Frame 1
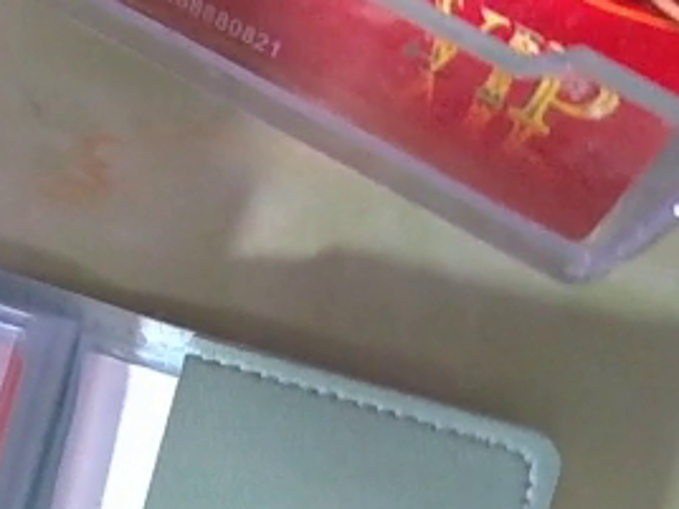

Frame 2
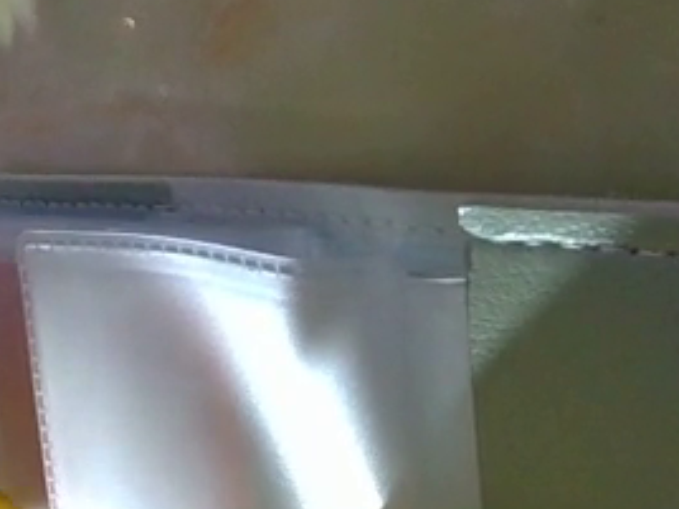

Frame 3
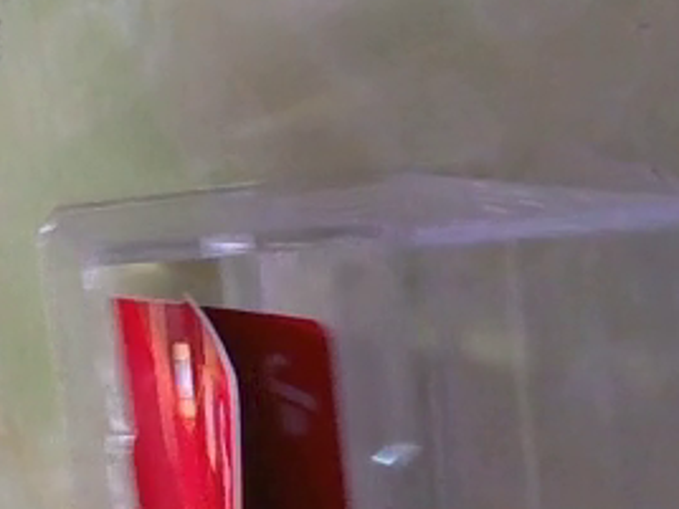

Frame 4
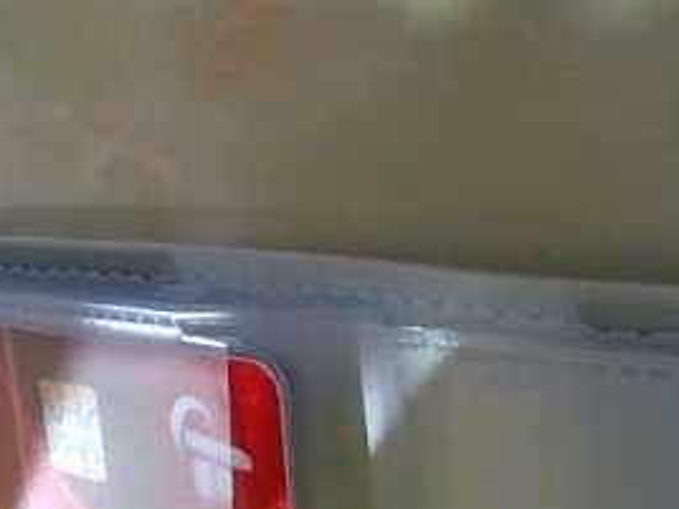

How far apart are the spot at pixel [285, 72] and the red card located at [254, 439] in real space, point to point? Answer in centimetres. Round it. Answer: 3 cm.
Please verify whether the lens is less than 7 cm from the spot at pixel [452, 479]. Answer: No.
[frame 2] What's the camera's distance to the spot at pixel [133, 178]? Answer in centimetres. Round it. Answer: 12 cm.
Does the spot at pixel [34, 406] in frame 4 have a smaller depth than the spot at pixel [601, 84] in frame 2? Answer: No.
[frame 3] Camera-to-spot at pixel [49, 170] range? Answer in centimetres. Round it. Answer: 16 cm.
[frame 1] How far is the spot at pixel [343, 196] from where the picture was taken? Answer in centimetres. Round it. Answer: 16 cm.
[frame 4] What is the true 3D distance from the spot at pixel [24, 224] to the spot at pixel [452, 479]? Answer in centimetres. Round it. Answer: 6 cm.
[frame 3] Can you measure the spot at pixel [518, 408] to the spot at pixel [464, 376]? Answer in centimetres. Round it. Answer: 1 cm.
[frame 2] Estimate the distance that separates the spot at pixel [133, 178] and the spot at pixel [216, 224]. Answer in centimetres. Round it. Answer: 2 cm.
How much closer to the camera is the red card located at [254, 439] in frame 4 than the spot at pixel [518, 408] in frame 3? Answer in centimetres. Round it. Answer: 7 cm.
